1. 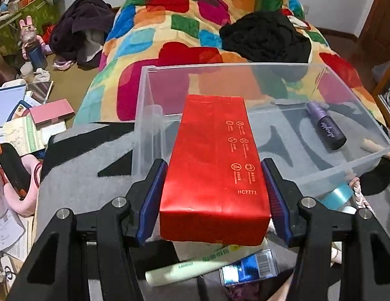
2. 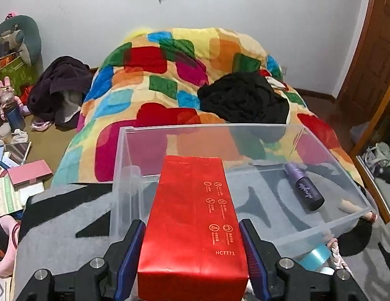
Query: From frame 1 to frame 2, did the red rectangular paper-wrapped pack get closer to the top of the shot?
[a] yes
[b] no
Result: [b] no
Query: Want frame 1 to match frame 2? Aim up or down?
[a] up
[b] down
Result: [a] up
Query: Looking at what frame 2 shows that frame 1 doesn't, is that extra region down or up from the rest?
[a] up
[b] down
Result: [a] up
